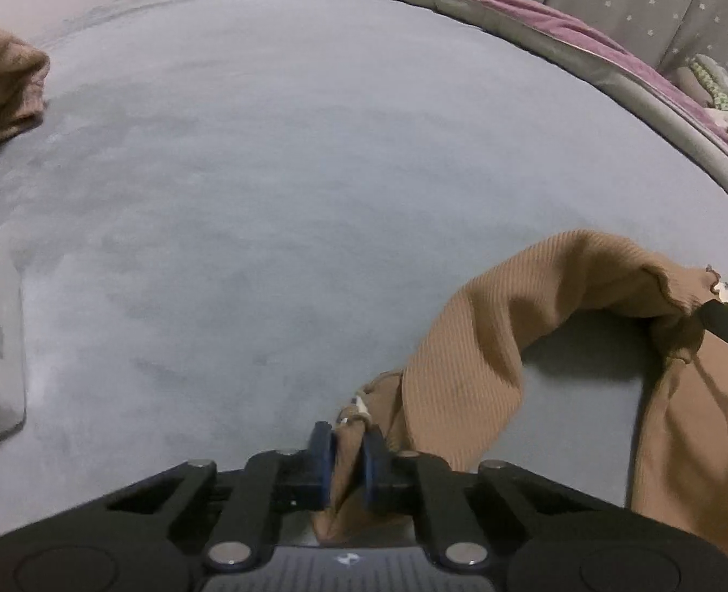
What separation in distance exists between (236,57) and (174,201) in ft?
0.81

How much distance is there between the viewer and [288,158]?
248mm

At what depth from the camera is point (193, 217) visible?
7.88 inches

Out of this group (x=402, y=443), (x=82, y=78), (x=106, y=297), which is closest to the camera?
(x=402, y=443)

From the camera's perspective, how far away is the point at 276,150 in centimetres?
25.1

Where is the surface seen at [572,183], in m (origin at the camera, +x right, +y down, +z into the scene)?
(0.192, -0.107, 0.326)

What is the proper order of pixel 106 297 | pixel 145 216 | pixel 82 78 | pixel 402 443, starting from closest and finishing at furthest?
1. pixel 402 443
2. pixel 106 297
3. pixel 145 216
4. pixel 82 78

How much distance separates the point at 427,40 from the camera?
0.52 m

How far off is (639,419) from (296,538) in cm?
19.4

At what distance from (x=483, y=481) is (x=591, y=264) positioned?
12.3cm

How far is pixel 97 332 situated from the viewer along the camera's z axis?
0.15 metres

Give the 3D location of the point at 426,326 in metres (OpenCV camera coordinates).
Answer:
(0.029, 0.014, 0.187)

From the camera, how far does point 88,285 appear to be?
0.530 feet

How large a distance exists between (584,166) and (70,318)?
1.477 ft

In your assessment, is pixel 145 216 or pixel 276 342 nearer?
pixel 276 342

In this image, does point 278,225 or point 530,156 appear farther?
point 530,156

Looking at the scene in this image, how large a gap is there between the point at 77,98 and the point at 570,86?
0.76m

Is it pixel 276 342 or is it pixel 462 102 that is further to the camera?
pixel 462 102

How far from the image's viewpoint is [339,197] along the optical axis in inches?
9.13

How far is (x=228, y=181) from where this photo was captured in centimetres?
22.3

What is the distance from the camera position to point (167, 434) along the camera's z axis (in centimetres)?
13.1

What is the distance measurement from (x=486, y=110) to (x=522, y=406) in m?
0.33

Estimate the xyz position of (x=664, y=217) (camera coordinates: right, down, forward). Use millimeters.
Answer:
(349, -100, 362)
